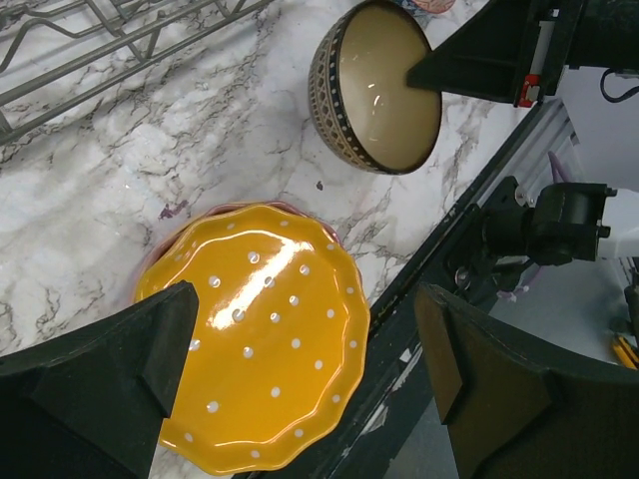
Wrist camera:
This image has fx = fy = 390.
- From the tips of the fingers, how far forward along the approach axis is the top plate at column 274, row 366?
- 43 millimeters.
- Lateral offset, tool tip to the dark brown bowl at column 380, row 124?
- 52 millimeters right.
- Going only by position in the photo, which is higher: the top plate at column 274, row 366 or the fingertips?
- The fingertips.
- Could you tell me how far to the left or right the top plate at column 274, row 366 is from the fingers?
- 32 millimeters left.
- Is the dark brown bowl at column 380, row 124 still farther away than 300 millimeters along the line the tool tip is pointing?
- No.
